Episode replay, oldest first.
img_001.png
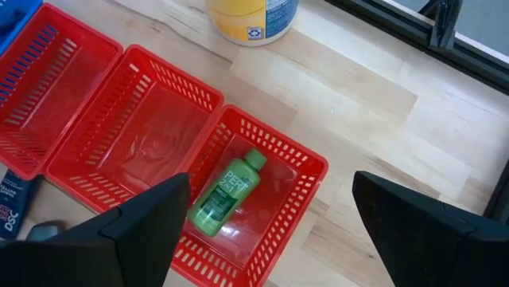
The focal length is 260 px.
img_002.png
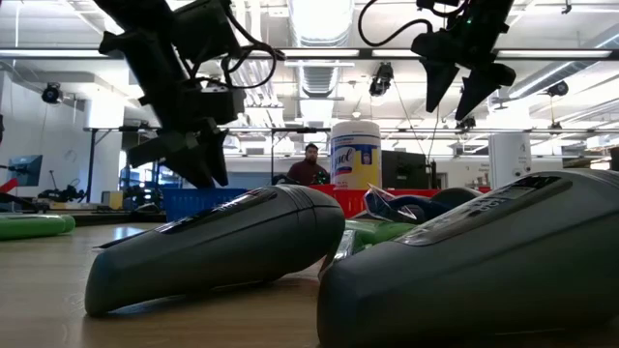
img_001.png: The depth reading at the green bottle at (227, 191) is 0.26 metres.
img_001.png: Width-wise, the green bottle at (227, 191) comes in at 0.03 metres.
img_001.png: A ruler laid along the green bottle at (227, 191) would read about 0.10 metres.
